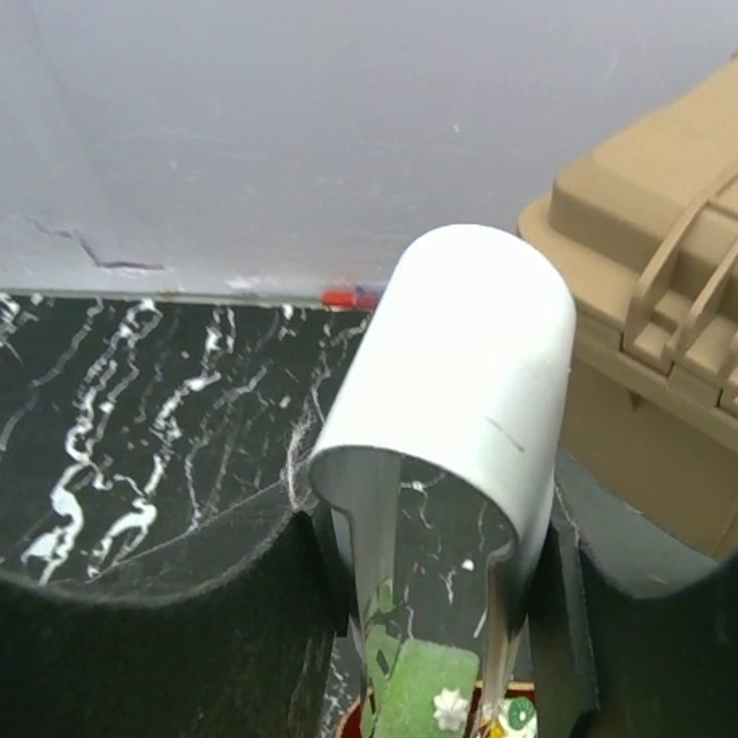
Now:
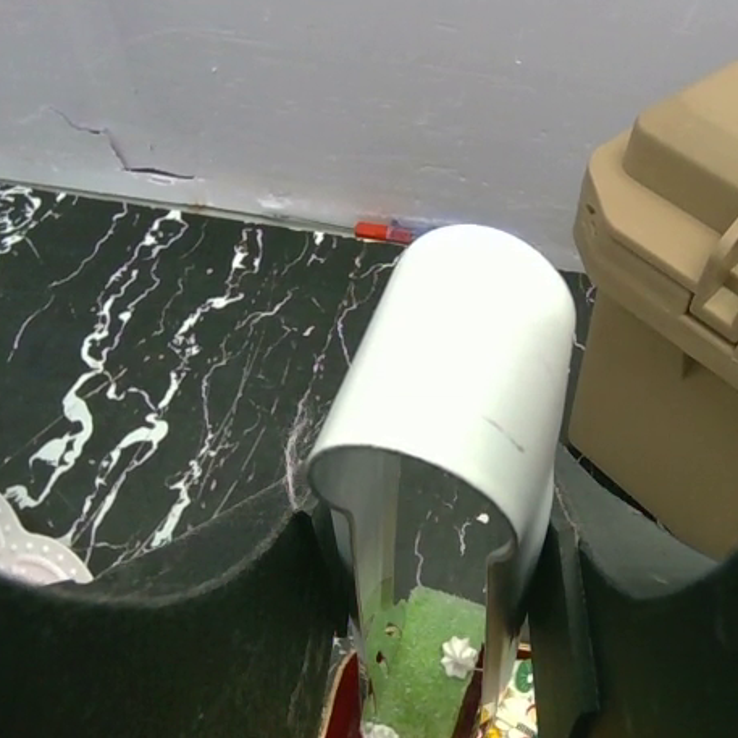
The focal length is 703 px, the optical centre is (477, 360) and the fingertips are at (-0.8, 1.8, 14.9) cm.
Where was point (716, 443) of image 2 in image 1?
[673, 467]
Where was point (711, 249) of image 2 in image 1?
[632, 290]
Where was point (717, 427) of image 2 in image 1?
[672, 452]
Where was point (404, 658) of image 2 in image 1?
[397, 716]
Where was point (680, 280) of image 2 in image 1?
[609, 321]
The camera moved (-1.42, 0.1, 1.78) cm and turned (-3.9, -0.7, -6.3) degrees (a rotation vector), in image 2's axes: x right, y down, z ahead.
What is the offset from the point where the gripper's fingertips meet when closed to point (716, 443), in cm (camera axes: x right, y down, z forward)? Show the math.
Same point in image 1: (673, 467)
Lens distortion: small
Without the rotation = (673, 467) rotated by (3.9, 0.7, 6.3) degrees = (670, 440)
Parallax in x = 670 - 716 = -46 px
Pixels from centre = 670 - 477 = 193 px
Depth = (focal length * move right - pixels from centre * move ahead) / parallax = (703 * (-1.42) - 193 * 1.78) / (-46) = (-998.26 - 343.54) / (-46) = -1341.8 / (-46) = 29.2 cm
Right of the camera = (x - centre x) * depth / focal length = (716 - 477) * 29.2 / 703 = 9.9 cm
Down from the camera = (y - centre y) * depth / focal length = (443 - 360) * 29.2 / 703 = 3.4 cm
From the fingertips = (right, down, depth) - fingertips = (9.9, 3.4, 29.2) - (-0.8, 1.8, 14.9) = (10.7, 1.6, 14.3) cm
Would the fingertips close on that exact spot? no
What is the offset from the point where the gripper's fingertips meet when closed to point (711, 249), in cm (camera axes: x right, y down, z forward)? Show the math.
Same point in image 1: (632, 290)
Lens distortion: small
Without the rotation = (632, 290) rotated by (3.9, 0.7, 6.3) degrees = (652, 259)
Parallax in x = 652 - 711 = -59 px
Pixels from centre = 652 - 477 = 175 px
Depth = (focal length * move right - pixels from centre * move ahead) / parallax = (703 * (-1.42) - 175 * 1.78) / (-59) = (-998.26 - 311.5) / (-59) = -1309.76 / (-59) = 22.2 cm
Right of the camera = (x - centre x) * depth / focal length = (711 - 477) * 22.2 / 703 = 7.4 cm
Down from the camera = (y - centre y) * depth / focal length = (249 - 360) * 22.2 / 703 = -3.5 cm
From the fingertips = (right, down, depth) - fingertips = (7.4, -3.5, 22.2) - (-0.8, 1.8, 14.9) = (8.2, -5.3, 7.3) cm
Would the fingertips close on that exact spot? no
